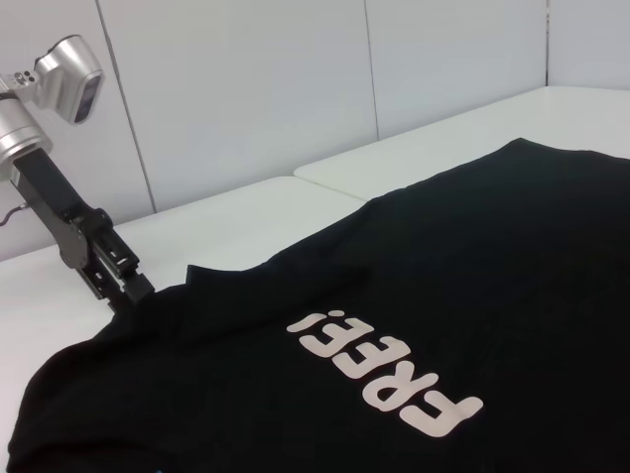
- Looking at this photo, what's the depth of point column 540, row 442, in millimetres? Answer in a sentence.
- Along the camera's viewing axis, point column 540, row 442 is 329 mm out.
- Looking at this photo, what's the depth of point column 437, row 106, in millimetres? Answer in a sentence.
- Along the camera's viewing axis, point column 437, row 106 is 1025 mm out.
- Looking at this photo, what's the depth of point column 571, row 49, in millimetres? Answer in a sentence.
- Along the camera's viewing axis, point column 571, row 49 is 1062 mm out.
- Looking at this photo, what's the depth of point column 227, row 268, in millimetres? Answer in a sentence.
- Along the camera's viewing axis, point column 227, row 268 is 613 mm out.
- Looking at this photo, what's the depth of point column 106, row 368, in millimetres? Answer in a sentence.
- Along the camera's viewing axis, point column 106, row 368 is 458 mm out.
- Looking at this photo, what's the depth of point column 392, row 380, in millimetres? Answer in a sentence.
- Along the camera's viewing axis, point column 392, row 380 is 397 mm out.
